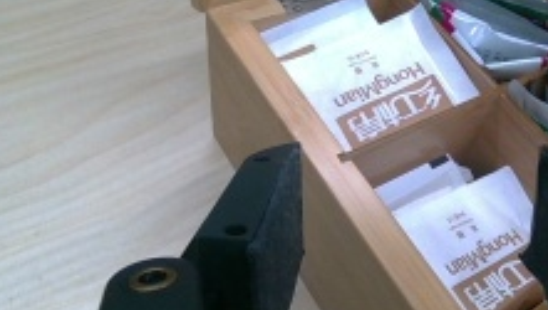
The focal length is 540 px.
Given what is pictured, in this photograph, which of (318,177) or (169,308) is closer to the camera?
(169,308)

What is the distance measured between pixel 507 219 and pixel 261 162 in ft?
0.411

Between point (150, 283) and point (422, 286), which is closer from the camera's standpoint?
point (150, 283)

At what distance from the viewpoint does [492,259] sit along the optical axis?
6.86 inches

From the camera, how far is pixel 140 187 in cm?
24.7

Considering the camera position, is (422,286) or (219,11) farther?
(219,11)

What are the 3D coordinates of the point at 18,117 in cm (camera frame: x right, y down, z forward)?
(-11.2, -1.7, 26.6)

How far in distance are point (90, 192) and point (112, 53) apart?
0.083 m

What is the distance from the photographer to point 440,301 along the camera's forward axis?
139 millimetres

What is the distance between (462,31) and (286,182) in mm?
144

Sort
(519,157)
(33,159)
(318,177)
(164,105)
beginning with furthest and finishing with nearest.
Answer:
(164,105), (33,159), (519,157), (318,177)

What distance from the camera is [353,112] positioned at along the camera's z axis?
0.194 m

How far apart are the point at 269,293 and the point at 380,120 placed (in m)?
0.122

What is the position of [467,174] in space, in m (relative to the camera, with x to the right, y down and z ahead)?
(0.076, 0.008, 0.203)

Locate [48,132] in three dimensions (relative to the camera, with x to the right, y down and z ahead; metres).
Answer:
(-0.098, -0.010, 0.262)

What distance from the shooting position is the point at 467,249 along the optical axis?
175 mm

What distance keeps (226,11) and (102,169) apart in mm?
94

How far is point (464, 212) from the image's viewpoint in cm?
18.5

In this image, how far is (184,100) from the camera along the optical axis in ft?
0.908

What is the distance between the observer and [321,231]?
182mm

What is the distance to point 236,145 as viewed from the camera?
0.234 metres

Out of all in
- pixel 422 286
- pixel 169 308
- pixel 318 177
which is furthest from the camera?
pixel 318 177
